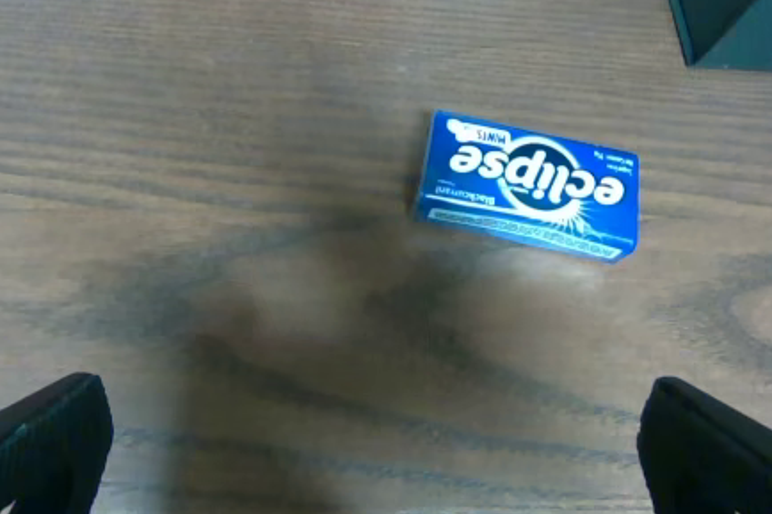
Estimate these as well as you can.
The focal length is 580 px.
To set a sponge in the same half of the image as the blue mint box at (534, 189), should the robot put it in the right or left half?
Right
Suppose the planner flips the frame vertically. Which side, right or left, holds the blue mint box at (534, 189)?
Right
